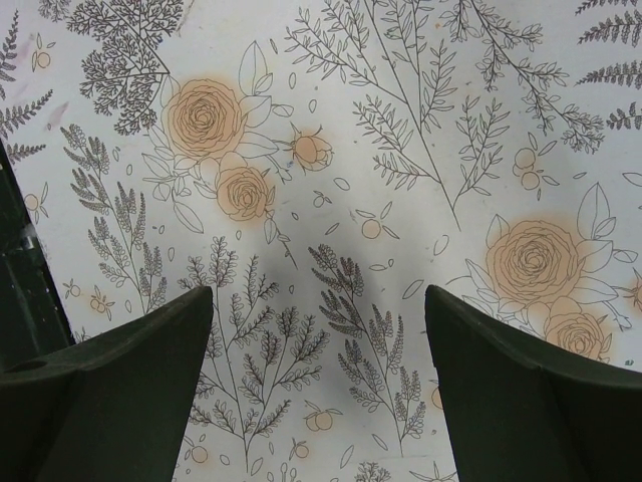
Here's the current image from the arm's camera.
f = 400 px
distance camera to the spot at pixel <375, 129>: 7.3 in.
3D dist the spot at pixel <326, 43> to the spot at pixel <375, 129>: 1.8 in.
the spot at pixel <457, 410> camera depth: 4.5 in.
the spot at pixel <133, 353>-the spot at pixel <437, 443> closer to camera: The spot at pixel <133, 353>.
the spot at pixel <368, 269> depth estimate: 7.5 in.
